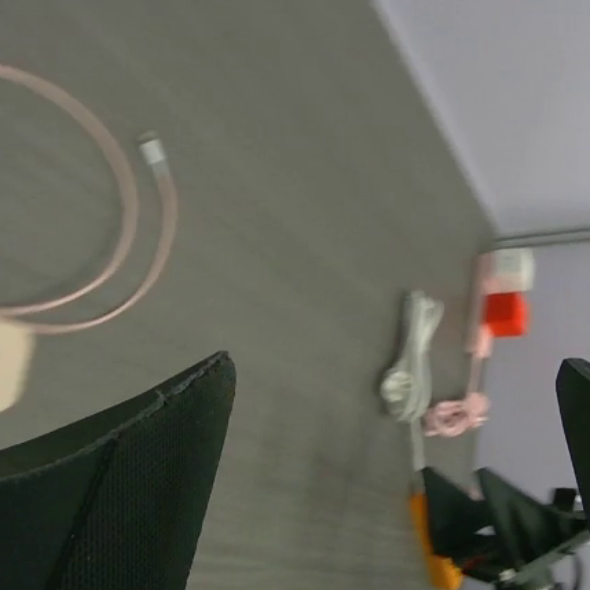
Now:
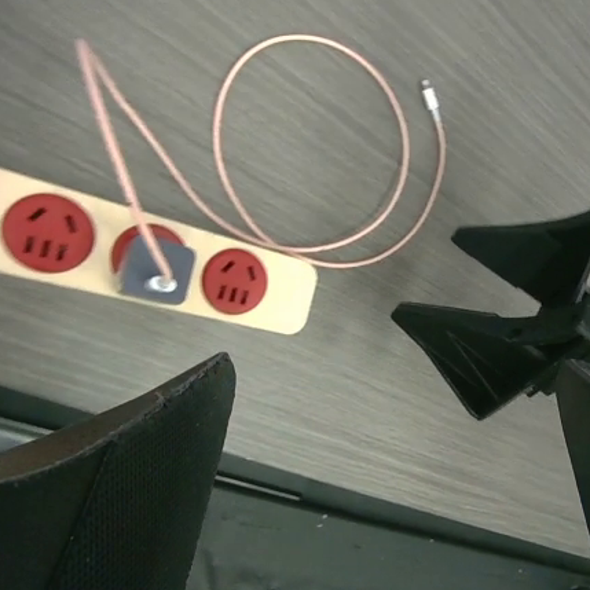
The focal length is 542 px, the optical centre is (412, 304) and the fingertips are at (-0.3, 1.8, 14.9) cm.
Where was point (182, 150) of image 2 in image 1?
out of view
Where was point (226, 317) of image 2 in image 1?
out of view
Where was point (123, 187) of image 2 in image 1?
out of view
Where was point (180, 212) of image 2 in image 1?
out of view
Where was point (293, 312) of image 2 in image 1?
out of view
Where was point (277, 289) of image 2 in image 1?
out of view
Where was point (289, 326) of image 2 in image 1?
out of view
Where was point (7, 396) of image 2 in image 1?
out of view
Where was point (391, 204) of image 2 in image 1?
[117, 258]
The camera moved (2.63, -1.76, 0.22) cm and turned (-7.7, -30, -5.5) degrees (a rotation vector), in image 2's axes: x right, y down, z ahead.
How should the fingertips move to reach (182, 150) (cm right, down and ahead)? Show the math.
In image 1: out of view, so can't triangulate
Depth ≈ 30.4 cm
Right of the camera = (x - centre x) * depth / focal length = (182 - 412) * 30.4 / 542 = -12.9 cm
Down from the camera = (y - centre y) * depth / focal length = (150 - 304) * 30.4 / 542 = -8.6 cm
Offset = (right, down, depth) - fingertips = (-12.9, -8.6, 30.4) - (-0.3, 1.8, 14.9) = (-12.6, -10.4, 15.5) cm
Is that point where the fingertips would close? no
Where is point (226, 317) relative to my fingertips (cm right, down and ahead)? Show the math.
In image 1: out of view, so can't triangulate
Depth ≈ 29.9 cm
Right of the camera = (x - centre x) * depth / focal length = (226 - 412) * 29.9 / 542 = -10.3 cm
Down from the camera = (y - centre y) * depth / focal length = (317 - 304) * 29.9 / 542 = 0.7 cm
Offset = (right, down, depth) - fingertips = (-10.3, 0.7, 29.9) - (-0.3, 1.8, 14.9) = (-10.0, -1.1, 15.0) cm
Is that point where the fingertips would close? no
